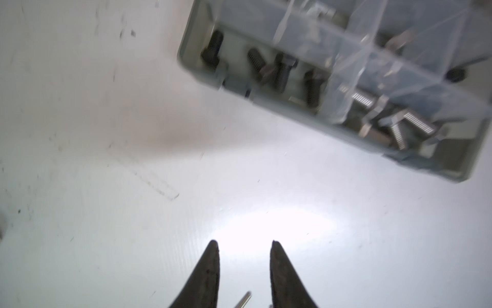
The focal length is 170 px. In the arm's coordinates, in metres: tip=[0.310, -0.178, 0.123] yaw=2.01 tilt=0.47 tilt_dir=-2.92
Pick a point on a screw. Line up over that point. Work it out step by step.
Screw: at (211, 51)
Spot straight below the gripper: (234, 199)
Offset right in the image ≈ -0.023 m
Offset up in the image ≈ 0.146 m
Image right, in the arm's axes = (cos(yaw), sin(yaw)) = (cos(2.01), sin(2.01)) = (-0.425, 0.905)
Image up, in the arm's axes = (-sin(yaw), cos(yaw)) = (-0.905, -0.425)
Move = offset right × image right + offset up × image up = -0.023 × (-0.425, 0.905) + 0.146 × (-0.905, -0.425) = (-0.122, -0.083) m
New position = tip + move = (0.310, -0.178) + (-0.122, -0.083) = (0.188, -0.261) m
Distance to move = √((-0.122)² + (-0.083)²) = 0.148 m
Lined up to begin with (within 0.02 m)? 0.148 ≥ 0.02, so no
